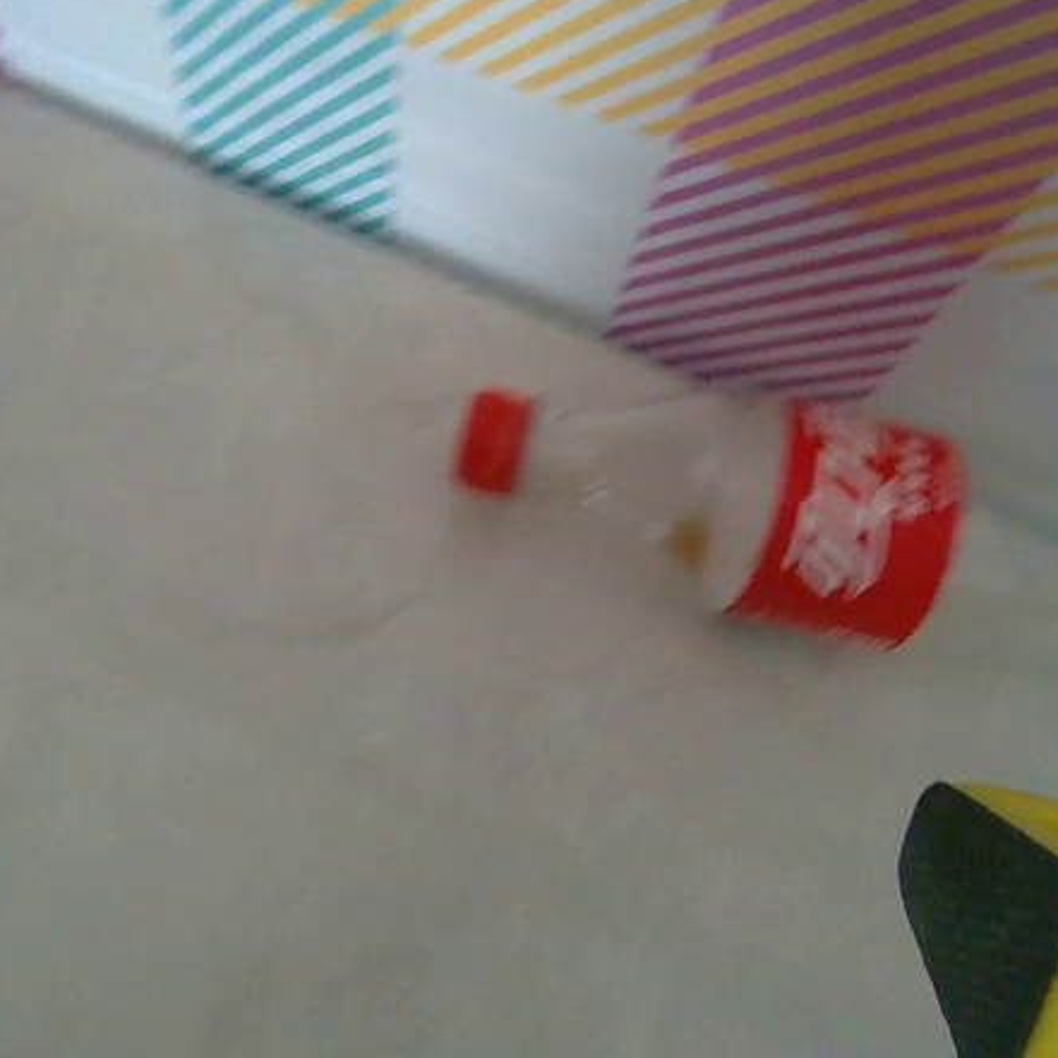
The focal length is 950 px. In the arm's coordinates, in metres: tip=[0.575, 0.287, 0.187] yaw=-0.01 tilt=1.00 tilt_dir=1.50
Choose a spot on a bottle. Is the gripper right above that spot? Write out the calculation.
Bottle: pixel (821, 519)
Going straight down, the gripper lands at: (382, 965)
Gap right in the image ≈ 0.105 m
Gap up in the image ≈ 0.093 m
Image right, in the arm's axes = (cos(yaw), sin(yaw)) = (cos(-0.01), sin(-0.01)) = (1.000, -0.010)
Image up, in the arm's axes = (-sin(yaw), cos(yaw)) = (0.010, 1.000)
Move = gap right × image right + gap up × image up = 0.105 × (1.000, -0.010) + 0.093 × (0.010, 1.000) = (0.106, 0.092) m
Target = tip + move = (0.575, 0.287) + (0.106, 0.092) = (0.681, 0.379) m
Distance to move = √(0.106² + 0.092²) = 0.140 m
Lined up (within 0.02 m)? 0.140 ≥ 0.02, so no
